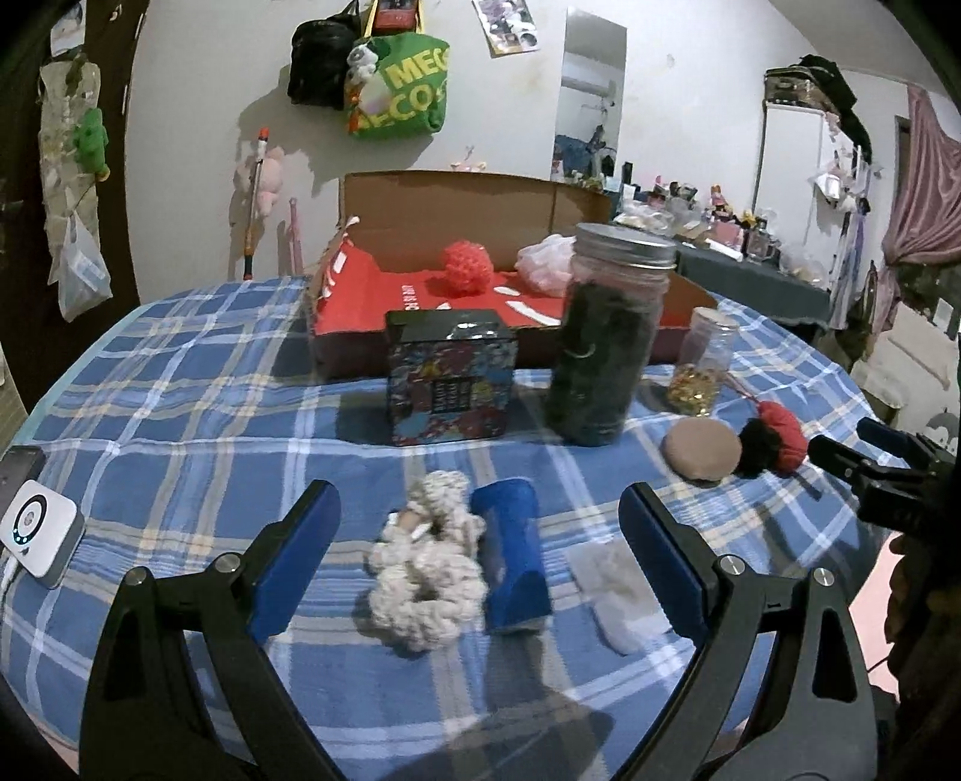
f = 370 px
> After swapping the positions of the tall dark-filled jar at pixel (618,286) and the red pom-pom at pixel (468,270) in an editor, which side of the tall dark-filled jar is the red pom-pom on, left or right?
right
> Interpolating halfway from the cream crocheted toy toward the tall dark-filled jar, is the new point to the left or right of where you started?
right
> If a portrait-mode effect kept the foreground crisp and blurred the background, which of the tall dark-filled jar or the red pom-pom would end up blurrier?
the red pom-pom
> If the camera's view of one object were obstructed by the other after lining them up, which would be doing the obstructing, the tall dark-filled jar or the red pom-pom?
the tall dark-filled jar
